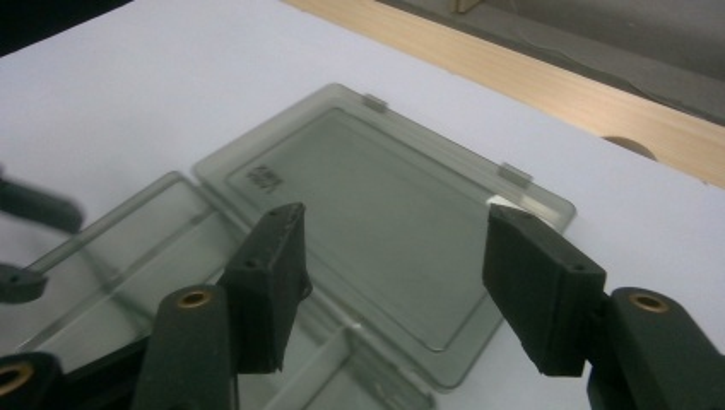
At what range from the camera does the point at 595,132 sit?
1.015 feet

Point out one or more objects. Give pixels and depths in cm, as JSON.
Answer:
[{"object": "lid", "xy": [385, 180], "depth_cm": 26.5}]

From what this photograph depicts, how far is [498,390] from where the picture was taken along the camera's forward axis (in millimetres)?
182

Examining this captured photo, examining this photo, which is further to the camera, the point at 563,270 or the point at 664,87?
the point at 664,87

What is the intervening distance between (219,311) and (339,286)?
0.158m

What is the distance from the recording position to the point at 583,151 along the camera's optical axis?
0.270 meters

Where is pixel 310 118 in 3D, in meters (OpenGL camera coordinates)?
(-0.043, 0.072, -0.310)

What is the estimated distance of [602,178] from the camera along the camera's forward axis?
254 millimetres

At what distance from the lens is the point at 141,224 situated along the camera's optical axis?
225mm

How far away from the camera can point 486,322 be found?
202 millimetres

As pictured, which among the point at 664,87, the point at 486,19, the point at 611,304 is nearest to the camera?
the point at 611,304

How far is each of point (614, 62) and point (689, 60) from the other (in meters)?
0.267

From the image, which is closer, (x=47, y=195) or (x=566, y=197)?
(x=47, y=195)

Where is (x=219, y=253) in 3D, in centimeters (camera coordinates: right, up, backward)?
(-8.4, -2.9, -22.0)

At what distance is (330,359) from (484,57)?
1.115ft

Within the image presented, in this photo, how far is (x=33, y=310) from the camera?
0.220 meters

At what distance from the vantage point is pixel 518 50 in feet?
4.921

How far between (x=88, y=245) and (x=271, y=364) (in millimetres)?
193
